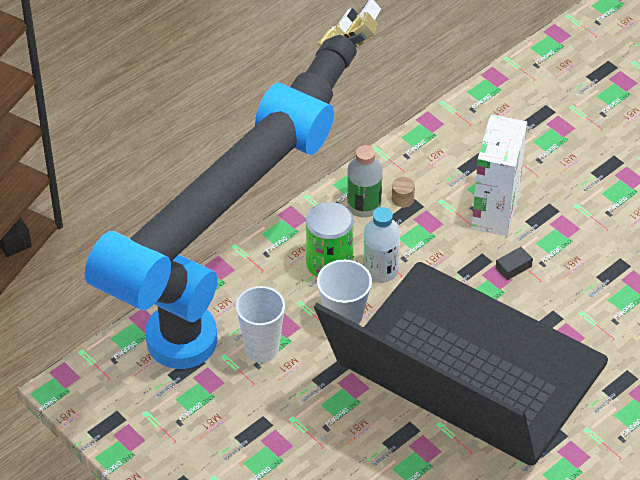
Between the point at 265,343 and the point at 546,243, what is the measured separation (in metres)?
0.505

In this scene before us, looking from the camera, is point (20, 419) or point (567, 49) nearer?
point (567, 49)

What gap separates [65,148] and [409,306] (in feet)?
5.331

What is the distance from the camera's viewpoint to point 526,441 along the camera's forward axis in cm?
292.5

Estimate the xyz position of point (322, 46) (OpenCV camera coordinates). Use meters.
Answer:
(0.004, -0.299, 3.202)

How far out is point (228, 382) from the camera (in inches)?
122.95

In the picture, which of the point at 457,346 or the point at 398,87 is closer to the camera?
the point at 457,346

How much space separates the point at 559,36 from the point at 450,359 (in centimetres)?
73.5

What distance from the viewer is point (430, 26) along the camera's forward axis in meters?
4.877

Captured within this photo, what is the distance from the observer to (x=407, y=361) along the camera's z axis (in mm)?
2918

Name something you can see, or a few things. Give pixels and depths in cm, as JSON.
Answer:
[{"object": "box", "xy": [499, 175], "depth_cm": 320.0}, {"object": "laptop", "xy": [473, 354], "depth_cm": 314.1}]

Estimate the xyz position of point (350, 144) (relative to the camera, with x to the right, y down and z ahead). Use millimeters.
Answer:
(68, -214, 4639)

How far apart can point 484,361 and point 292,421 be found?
307 mm

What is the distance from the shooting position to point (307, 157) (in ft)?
15.138

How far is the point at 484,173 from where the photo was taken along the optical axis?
3205 mm

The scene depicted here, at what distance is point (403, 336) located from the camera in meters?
3.162

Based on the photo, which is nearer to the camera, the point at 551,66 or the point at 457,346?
the point at 457,346

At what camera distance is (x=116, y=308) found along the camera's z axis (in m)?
4.344
